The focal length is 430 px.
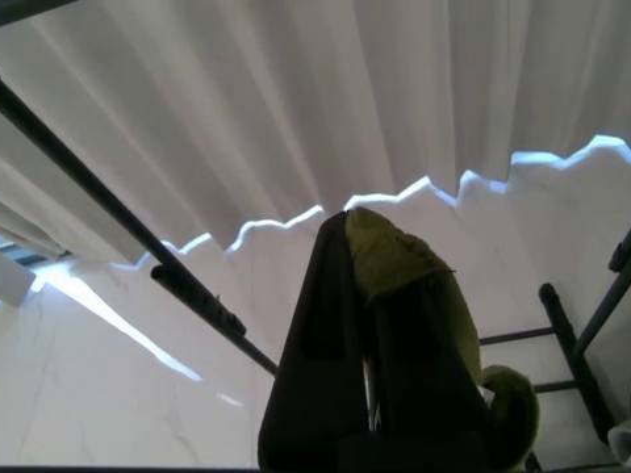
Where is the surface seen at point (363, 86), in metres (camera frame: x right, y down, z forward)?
(0.130, -0.402, 1.140)

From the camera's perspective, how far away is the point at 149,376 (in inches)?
55.01

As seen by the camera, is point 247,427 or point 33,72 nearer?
point 33,72

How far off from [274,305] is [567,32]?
3.704 feet

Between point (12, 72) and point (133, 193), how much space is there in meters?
0.485

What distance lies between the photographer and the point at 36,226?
5.123 ft

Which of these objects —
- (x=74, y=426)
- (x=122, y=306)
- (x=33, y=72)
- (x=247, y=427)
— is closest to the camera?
(x=33, y=72)

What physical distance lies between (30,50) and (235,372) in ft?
3.314

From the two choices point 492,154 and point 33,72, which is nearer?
point 33,72

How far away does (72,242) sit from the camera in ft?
5.285

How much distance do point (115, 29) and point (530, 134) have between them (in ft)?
3.968

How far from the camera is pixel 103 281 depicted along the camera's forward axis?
1.670 metres

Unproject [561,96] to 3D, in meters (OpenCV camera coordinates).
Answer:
(0.712, -0.403, 1.218)

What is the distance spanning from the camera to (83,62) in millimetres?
1011

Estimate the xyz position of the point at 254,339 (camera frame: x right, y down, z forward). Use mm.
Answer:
(-194, 333, 1367)

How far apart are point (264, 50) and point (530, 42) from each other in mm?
664

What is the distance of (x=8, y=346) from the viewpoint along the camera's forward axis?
1619 millimetres

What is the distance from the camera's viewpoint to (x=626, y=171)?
1.347m

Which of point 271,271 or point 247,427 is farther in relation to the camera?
point 271,271

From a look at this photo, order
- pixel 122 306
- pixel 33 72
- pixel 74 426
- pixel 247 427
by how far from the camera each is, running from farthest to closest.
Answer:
pixel 122 306, pixel 74 426, pixel 247 427, pixel 33 72

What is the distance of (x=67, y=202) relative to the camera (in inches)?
54.41

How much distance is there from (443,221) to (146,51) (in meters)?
1.006

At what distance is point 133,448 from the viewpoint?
127.4 centimetres
